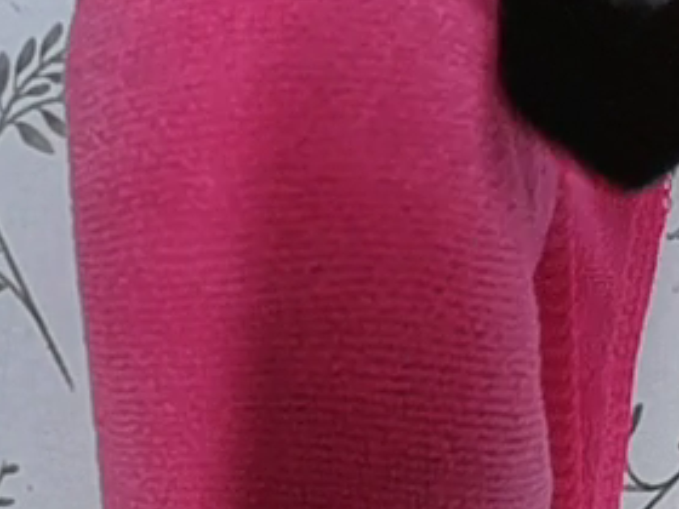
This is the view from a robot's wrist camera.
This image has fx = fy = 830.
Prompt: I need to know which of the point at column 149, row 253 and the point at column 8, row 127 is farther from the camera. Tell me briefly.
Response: The point at column 8, row 127 is more distant.

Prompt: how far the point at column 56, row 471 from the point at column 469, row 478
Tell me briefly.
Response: roughly 2.6 inches

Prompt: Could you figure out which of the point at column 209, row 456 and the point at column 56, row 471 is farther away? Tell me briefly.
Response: The point at column 56, row 471 is more distant.

